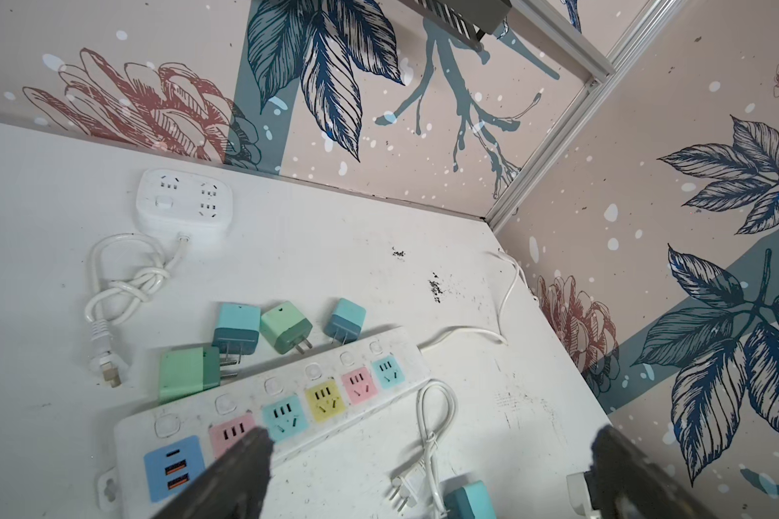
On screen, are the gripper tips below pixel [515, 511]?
no

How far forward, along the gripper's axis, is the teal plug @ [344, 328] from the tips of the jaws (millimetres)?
275 mm

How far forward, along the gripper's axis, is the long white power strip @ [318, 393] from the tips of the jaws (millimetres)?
187 mm

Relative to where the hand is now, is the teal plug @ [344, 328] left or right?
left

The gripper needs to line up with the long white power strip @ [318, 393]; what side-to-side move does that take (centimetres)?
left 11.2 cm

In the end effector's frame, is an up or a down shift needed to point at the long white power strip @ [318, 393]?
down

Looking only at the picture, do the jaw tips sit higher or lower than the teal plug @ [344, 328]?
lower

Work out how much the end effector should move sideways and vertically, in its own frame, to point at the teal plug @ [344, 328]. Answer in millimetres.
left 103 mm and down 181 mm

